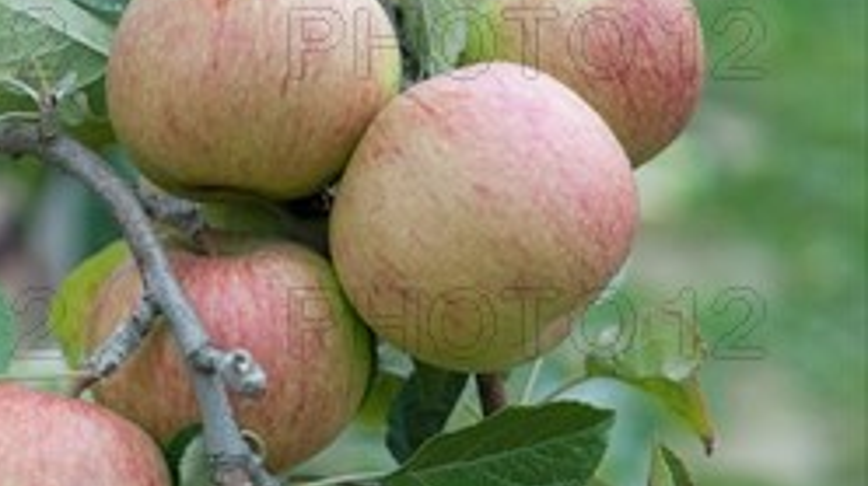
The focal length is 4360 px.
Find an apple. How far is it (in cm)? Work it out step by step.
Location: (481, 218)
Edges: (379, 333), (582, 103)
Span in pixels = sqrt((582 - 379)^2 + (333 - 103)^2) = 307 px
Real span ≈ 7.6 cm
Distance = focal length * real span / span in pixels = 4360 * 7.6 / 307 = 107.9 cm
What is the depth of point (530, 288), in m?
1.074
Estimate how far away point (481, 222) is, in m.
1.064
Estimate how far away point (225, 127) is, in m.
1.083
